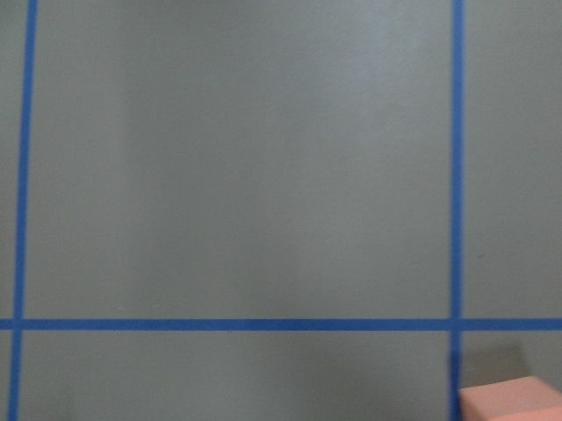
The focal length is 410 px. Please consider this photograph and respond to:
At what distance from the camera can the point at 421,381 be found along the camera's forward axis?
0.349m

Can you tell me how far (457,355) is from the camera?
34.9 cm

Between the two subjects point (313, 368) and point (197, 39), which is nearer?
point (313, 368)

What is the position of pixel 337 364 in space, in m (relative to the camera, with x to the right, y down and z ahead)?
(0.050, 0.137, 0.356)

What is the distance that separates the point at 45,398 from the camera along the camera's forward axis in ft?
1.225

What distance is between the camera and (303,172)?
368 millimetres

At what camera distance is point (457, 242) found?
1.163 feet

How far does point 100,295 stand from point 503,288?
36.1 cm

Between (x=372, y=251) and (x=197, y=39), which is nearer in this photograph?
(x=372, y=251)

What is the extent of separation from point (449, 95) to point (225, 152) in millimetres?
208

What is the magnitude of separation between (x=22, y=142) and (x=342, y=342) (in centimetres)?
35.6

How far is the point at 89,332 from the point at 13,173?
0.170m

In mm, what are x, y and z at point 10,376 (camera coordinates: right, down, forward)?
(-253, 157, 377)

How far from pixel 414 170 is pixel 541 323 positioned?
16.9 centimetres

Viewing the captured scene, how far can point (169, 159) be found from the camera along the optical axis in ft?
1.241

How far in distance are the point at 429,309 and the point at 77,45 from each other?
41.1 centimetres

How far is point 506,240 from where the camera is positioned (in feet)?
1.154

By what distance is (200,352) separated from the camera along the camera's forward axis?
366 millimetres

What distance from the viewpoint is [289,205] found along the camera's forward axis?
367 mm

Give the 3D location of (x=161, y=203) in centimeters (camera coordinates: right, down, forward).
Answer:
(-11.2, -0.5, 37.6)
